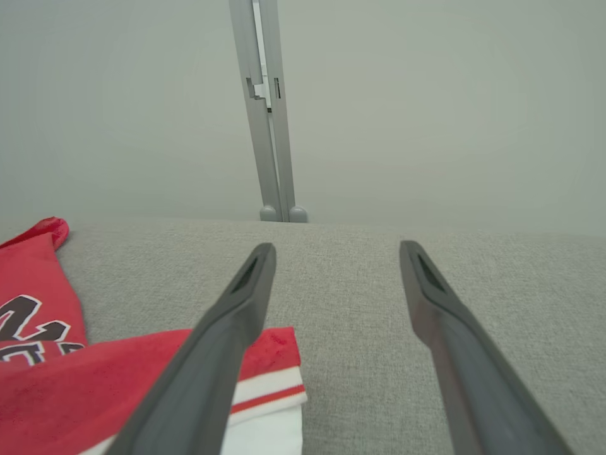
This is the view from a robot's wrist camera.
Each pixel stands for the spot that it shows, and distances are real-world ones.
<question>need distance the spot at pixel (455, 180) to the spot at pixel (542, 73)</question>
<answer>21.7 cm</answer>
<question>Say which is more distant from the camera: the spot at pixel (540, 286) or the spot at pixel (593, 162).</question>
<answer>the spot at pixel (593, 162)</answer>
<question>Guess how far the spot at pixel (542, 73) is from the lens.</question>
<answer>46.6 cm</answer>
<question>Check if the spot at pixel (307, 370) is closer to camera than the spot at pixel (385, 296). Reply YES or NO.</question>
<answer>YES</answer>
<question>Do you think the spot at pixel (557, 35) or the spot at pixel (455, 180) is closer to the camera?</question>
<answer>the spot at pixel (557, 35)</answer>
